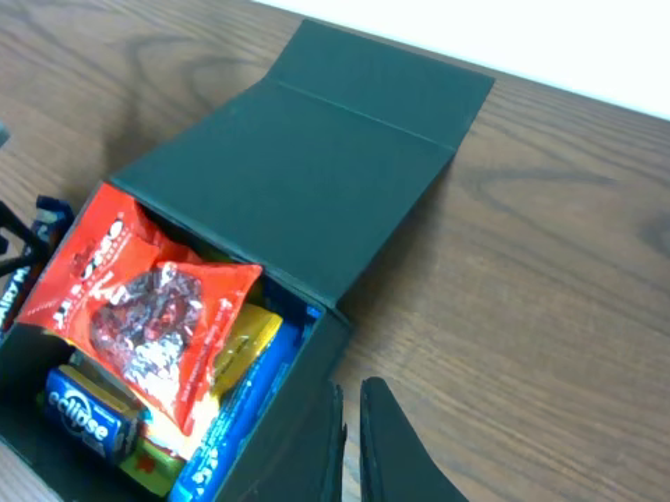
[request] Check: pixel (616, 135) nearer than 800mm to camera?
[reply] Yep
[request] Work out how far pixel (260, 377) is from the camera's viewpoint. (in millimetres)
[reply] 306mm
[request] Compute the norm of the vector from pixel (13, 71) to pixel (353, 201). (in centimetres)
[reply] 46.8cm
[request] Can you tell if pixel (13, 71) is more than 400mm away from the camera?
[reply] Yep
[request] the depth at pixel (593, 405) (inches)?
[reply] 11.5in
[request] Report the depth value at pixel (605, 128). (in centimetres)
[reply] 34.8cm
